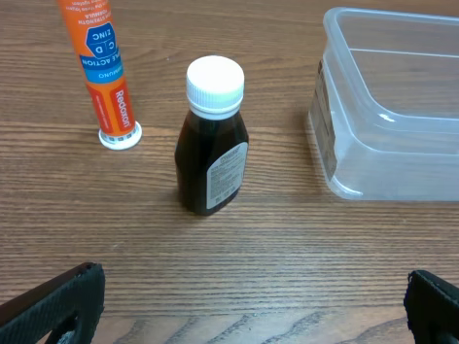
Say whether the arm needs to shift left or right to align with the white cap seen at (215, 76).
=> left
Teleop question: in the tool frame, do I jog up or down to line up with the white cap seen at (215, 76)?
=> up
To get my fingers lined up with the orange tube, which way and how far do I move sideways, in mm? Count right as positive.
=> -102
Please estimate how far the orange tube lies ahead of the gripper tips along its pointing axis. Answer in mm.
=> 149
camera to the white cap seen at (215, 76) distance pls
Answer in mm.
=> 157
